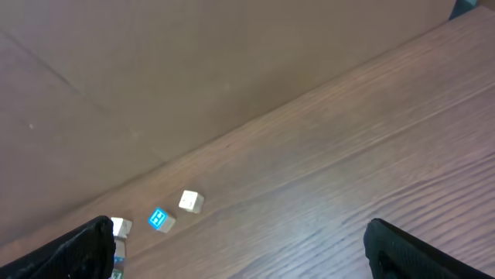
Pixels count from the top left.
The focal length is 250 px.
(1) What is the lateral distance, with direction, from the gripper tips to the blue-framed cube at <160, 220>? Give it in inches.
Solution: It's 6.0 in left.
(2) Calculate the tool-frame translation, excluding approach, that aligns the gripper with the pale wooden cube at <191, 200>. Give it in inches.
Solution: Go 3.8 in left and 8.4 in down.
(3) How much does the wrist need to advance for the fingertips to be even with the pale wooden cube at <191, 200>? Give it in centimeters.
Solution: 28.7 cm.
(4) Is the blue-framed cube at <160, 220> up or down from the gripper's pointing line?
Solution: You'd move down.
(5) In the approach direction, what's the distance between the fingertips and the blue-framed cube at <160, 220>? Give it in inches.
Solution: 10.6 in ahead.
